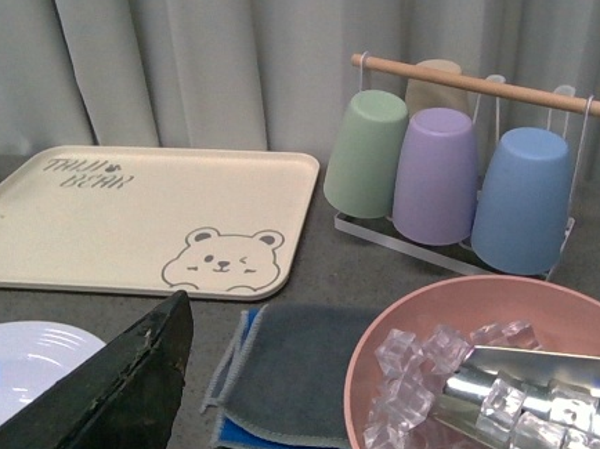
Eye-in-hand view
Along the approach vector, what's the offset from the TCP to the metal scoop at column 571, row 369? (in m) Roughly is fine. 0.15
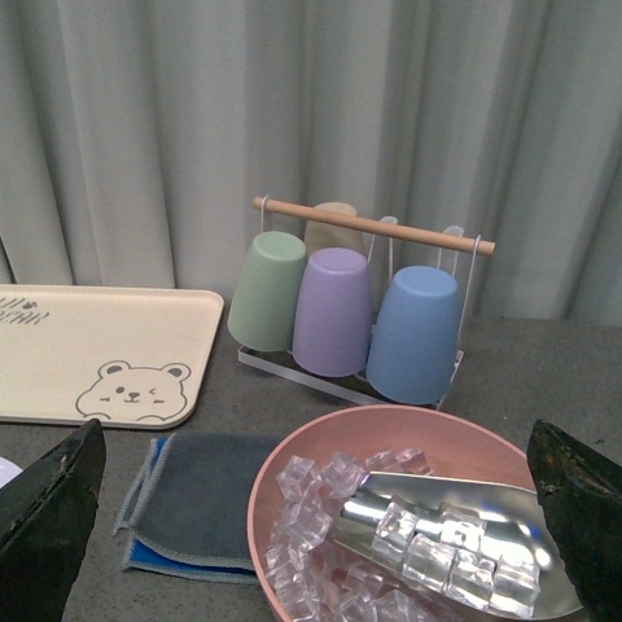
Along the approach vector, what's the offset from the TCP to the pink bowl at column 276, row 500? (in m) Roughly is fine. 0.16
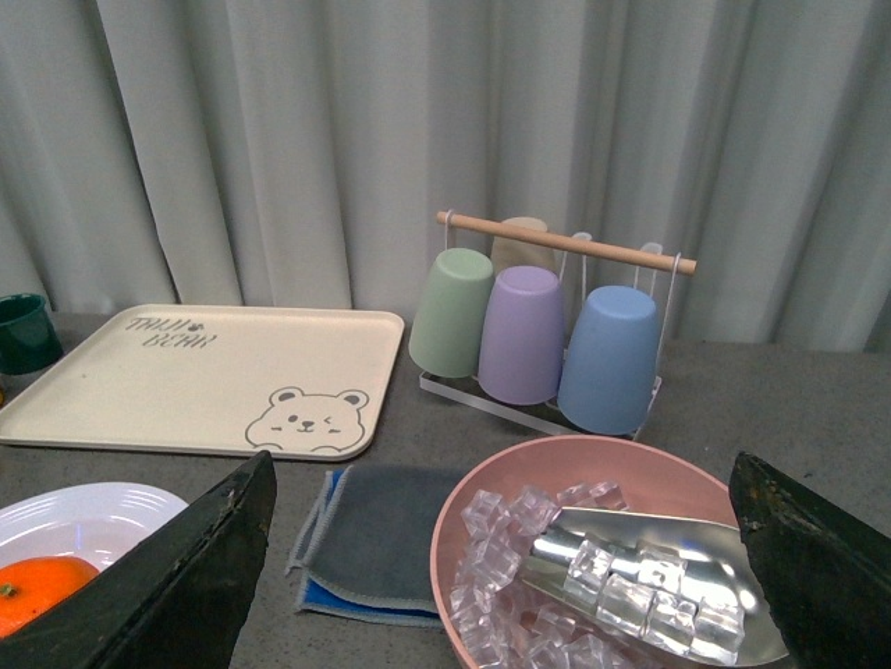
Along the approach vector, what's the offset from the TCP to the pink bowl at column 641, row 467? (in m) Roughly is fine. 0.21
